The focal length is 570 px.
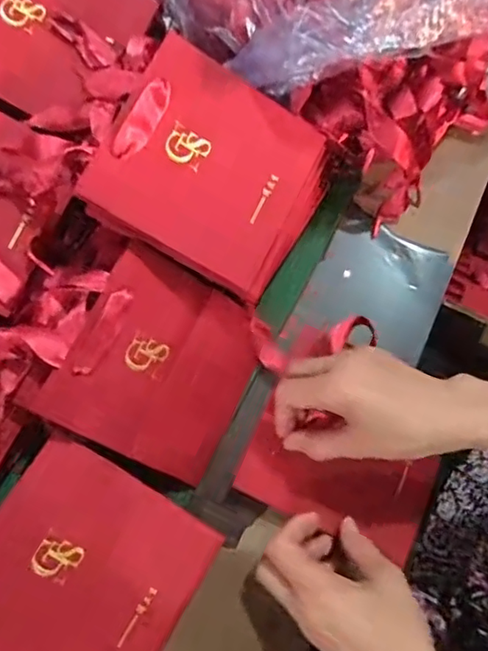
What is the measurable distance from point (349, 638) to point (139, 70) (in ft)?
1.324

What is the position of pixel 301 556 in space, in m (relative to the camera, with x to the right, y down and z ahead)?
(0.038, 0.151, 0.378)

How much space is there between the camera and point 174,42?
0.403m

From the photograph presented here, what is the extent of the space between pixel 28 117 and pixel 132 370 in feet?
0.707

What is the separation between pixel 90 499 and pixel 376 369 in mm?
219

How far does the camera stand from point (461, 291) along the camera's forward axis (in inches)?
30.91

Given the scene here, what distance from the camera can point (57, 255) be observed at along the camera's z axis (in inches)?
17.81

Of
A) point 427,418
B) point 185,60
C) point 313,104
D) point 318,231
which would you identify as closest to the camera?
point 427,418

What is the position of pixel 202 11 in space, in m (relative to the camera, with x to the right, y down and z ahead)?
(-0.034, -0.259, 0.465)

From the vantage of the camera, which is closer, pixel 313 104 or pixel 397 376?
pixel 397 376

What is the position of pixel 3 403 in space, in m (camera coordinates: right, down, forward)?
(-0.169, 0.054, 0.411)

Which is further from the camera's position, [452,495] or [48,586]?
[452,495]

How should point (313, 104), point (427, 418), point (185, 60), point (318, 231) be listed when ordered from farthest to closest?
point (318, 231) > point (313, 104) > point (185, 60) > point (427, 418)

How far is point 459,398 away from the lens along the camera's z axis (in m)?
0.371

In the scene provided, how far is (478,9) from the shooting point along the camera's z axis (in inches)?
16.34

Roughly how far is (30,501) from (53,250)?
0.187m

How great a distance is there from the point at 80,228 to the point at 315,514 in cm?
28.6

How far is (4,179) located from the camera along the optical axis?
0.430m

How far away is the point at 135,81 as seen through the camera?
410mm

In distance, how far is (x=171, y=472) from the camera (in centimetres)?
42.5

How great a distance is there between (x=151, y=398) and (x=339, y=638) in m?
0.201

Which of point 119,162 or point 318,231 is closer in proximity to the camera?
point 119,162

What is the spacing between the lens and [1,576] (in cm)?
38.0
